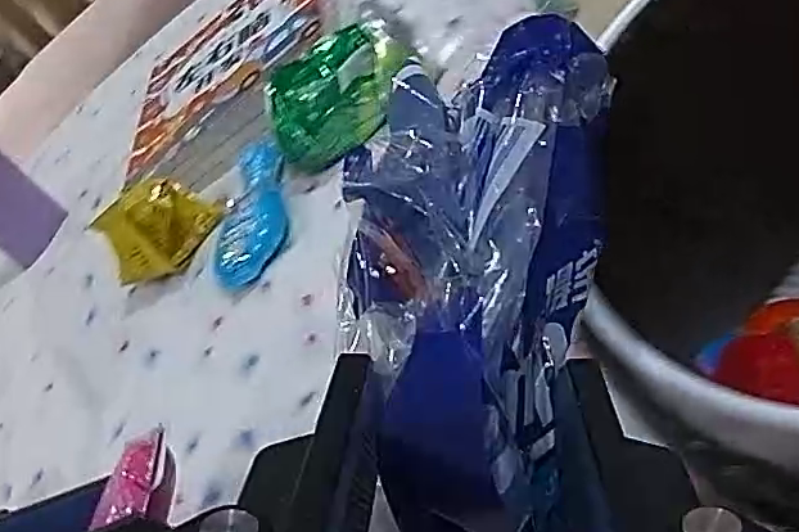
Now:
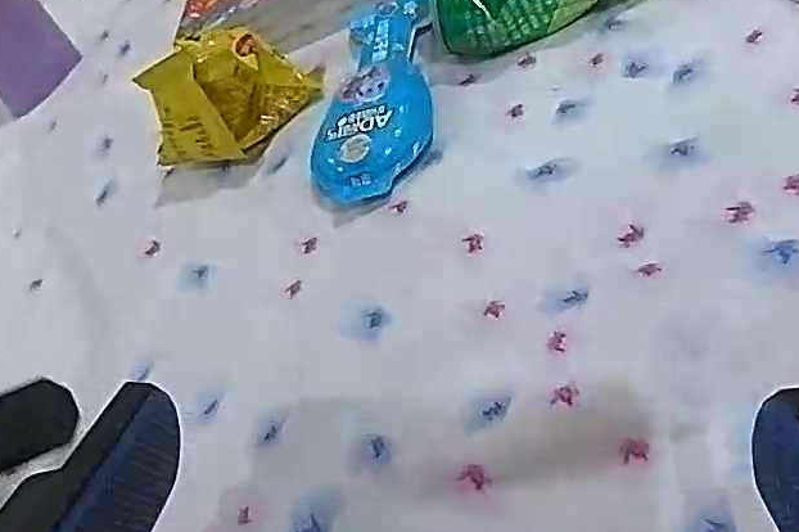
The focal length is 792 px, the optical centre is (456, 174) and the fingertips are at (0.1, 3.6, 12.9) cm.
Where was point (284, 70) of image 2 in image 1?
[195, 203]
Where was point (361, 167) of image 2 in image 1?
[244, 261]
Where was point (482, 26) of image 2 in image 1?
[309, 150]
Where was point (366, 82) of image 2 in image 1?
[243, 202]
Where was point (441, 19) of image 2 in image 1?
[282, 150]
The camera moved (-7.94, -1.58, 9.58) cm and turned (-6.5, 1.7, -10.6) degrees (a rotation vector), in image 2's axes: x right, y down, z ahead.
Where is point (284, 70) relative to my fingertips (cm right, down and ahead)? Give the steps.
Same point in image 1: (195, 203)
Lens distortion: too large to triangulate
Depth ≈ 29.9 cm
Right of the camera ≈ -6.7 cm
Down from the camera ≈ -4.0 cm
From the fingertips = (right, down, depth) - fingertips = (-6.7, -4.0, 29.9) - (0.1, 3.6, 12.9) = (-6.8, -7.6, 17.0) cm
Between the fingers? no
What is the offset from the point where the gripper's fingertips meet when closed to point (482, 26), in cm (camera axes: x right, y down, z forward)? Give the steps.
Same point in image 1: (309, 150)
Lens distortion: small
Corrected for the turn = (309, 150) rotated by (6.5, -1.7, 10.6) degrees = (298, 30)
Parallax in x = 298 - 482 = -184 px
Pixels from centre = 298 - 456 = -158 px
Depth = (focal length * move right - pixels from centre * move ahead) / parallax = (792 * (-7.94) - (-158) * 9.58) / (-184) = (-6288.48 - (-1513.64)) / (-184) = -4774.84 / (-184) = 26.0 cm
Right of the camera = (x - centre x) * depth / focal length = (482 - 456) * 26.0 / 792 = 0.9 cm
Down from the camera = (y - centre y) * depth / focal length = (26 - 174) * 26.0 / 792 = -4.9 cm
From the fingertips = (right, down, depth) - fingertips = (0.9, -4.9, 26.0) - (0.1, 3.6, 12.9) = (0.8, -8.5, 13.1) cm
Between the fingers? no
